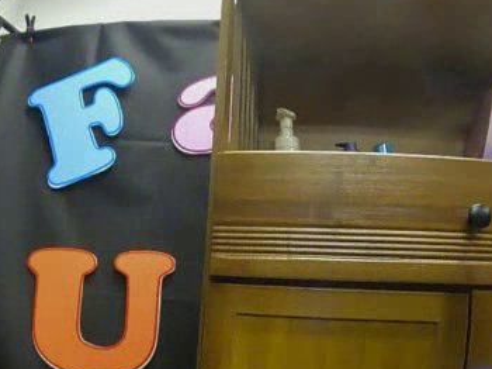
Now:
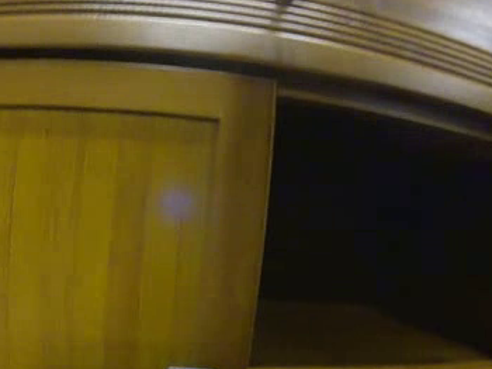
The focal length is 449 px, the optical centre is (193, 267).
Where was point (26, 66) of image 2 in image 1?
[327, 294]
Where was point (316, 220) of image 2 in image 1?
hidden
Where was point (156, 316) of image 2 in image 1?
out of view
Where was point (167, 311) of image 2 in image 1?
out of view
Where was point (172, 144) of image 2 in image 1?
[413, 338]
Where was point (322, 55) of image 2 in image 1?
out of view
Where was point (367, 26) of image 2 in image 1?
out of view
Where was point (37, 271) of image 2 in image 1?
out of view
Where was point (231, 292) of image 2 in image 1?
out of view
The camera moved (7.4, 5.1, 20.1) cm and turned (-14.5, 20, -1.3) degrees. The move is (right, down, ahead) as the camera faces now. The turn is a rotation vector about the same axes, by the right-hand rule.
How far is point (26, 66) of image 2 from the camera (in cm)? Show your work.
Match in image 1: (327, 294)
Lens distortion: too large to triangulate
Depth ≈ 21.6 cm
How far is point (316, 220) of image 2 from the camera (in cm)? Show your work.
Match in image 1: hidden, so can't triangulate
Depth ≈ 56.7 cm
